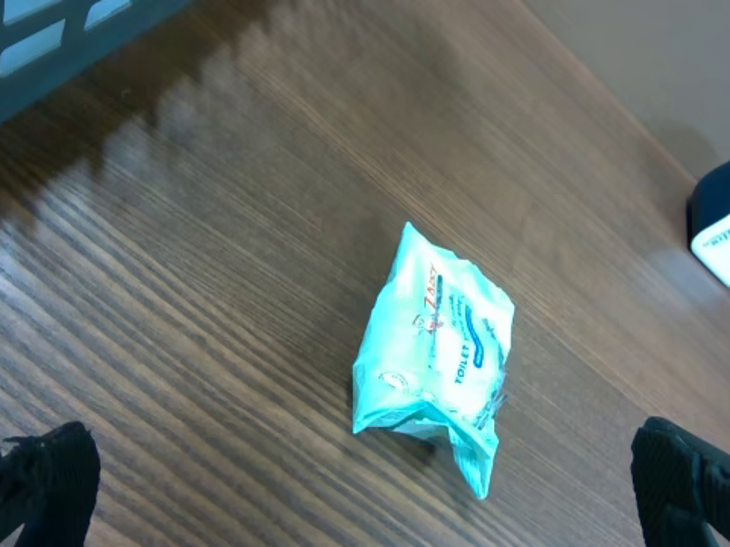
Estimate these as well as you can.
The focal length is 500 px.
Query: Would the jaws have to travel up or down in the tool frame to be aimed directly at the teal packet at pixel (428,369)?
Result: down
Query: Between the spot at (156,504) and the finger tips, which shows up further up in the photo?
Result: the finger tips
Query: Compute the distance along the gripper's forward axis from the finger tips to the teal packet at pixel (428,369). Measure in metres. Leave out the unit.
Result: 0.101
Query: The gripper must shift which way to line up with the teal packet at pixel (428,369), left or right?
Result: right
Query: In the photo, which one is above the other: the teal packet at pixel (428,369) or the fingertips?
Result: the teal packet at pixel (428,369)
